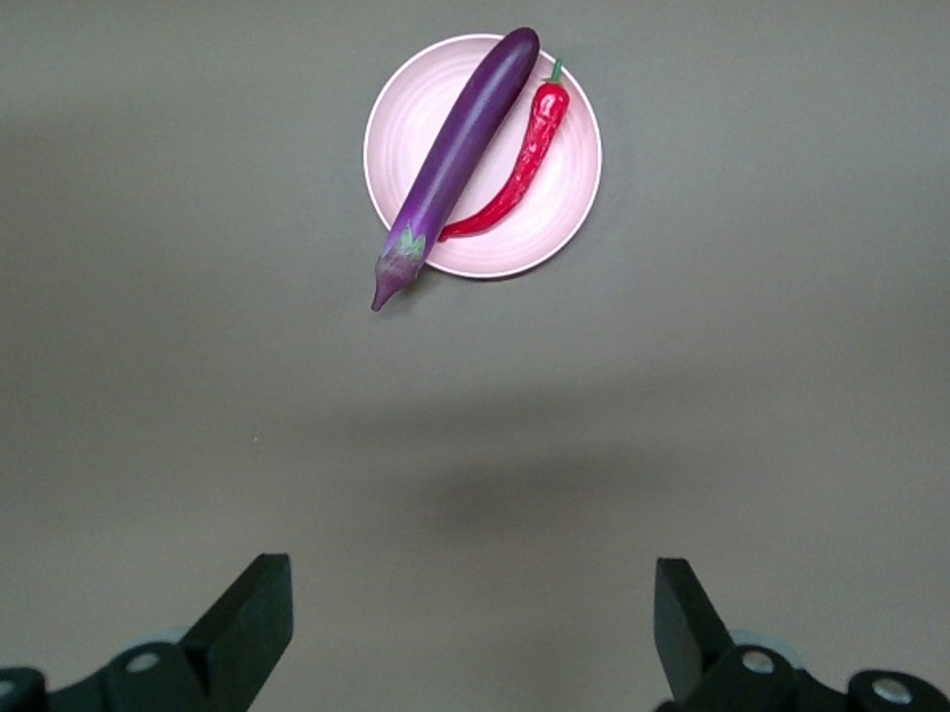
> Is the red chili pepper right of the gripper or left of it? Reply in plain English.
Relative to my fingers, the red chili pepper is on my right.
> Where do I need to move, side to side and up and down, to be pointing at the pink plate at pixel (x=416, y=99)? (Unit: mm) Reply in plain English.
The horizontal and vertical correction to target the pink plate is 73 mm left and 230 mm up.
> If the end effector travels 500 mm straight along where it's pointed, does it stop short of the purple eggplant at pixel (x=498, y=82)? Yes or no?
no
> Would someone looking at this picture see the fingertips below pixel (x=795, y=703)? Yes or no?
No.
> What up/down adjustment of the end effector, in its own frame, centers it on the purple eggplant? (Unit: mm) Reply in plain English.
Measured in the wrist cam image, the purple eggplant's vertical distance from the end effector's aim line is 230 mm up.
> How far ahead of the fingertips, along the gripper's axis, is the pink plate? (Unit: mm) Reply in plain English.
The approach-axis offset between the TCP and the pink plate is 375 mm.
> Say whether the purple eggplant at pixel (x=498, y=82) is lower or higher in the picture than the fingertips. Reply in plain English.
The purple eggplant at pixel (x=498, y=82) is higher in the picture.
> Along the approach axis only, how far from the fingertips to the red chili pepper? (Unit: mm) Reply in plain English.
The along-axis distance from the fingertips to the red chili pepper works out to 350 mm.
